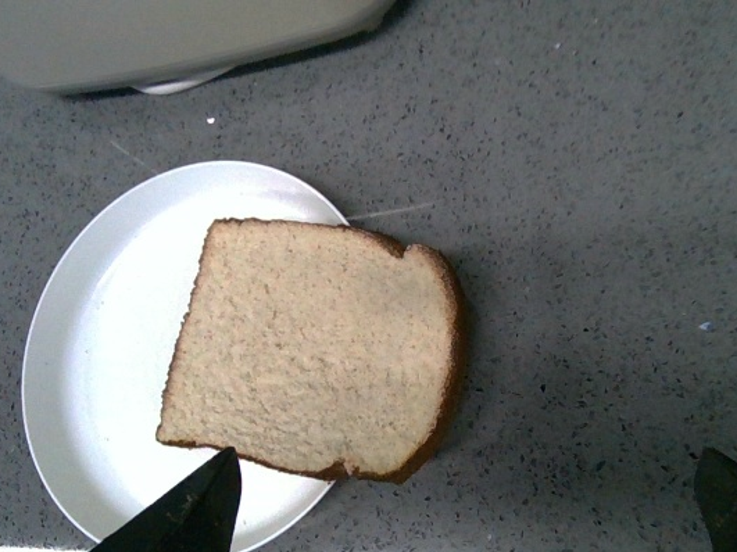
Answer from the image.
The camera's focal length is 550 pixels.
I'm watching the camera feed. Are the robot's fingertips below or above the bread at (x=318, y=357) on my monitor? In the image, the robot's fingertips are below the bread at (x=318, y=357).
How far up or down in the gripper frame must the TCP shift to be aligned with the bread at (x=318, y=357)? The up/down move of the end effector in its own frame that lines it up with the bread at (x=318, y=357) is 0.05 meters down.
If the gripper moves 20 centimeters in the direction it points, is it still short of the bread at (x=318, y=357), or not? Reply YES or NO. NO
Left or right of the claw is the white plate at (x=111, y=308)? To line up with the white plate at (x=111, y=308), the gripper must shift left.
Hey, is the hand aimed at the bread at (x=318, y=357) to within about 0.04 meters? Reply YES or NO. NO
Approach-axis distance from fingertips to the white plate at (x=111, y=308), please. For the fingertips to be even with the white plate at (x=111, y=308), the arm must advance 0.18 meters.
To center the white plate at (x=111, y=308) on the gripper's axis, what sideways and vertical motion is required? Aligning the claw with the white plate at (x=111, y=308) in the gripper's own frame takes 0.17 meters left and 0.06 meters down.
